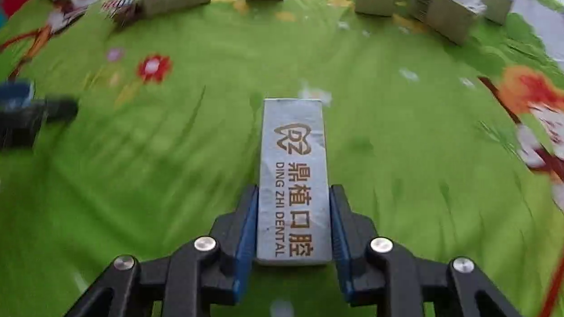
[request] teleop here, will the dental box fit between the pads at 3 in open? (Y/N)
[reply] Y.
